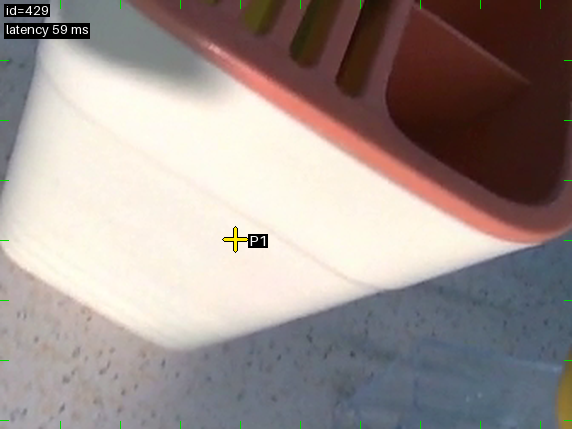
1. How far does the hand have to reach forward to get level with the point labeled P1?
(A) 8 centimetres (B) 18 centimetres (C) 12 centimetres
(A)
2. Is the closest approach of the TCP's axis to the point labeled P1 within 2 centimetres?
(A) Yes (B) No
(B)
